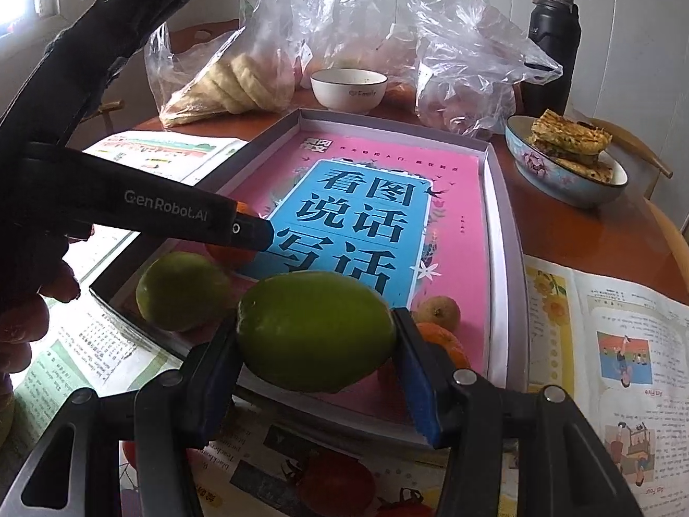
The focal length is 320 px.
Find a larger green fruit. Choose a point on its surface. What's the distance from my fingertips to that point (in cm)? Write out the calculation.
Where the fingertips would meet: at (321, 320), depth ≈ 12.9 cm
Larger green fruit: at (318, 332), depth ≈ 9.1 cm
Ahead = object depth - fingertip depth = 9.1 - 12.9 = -3.8 cm
Right of the fingertips ≈ -0.1 cm
Down from the fingertips ≈ -0.7 cm
Total distance = √(ahead² + right² + down²) = √((-3.8)² + (-0.1)² + (-0.7)²) = 3.9 cm
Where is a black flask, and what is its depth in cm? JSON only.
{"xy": [552, 45], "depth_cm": 36.6}
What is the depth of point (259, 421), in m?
0.134
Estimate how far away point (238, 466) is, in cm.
11.6
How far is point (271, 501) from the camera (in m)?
0.103
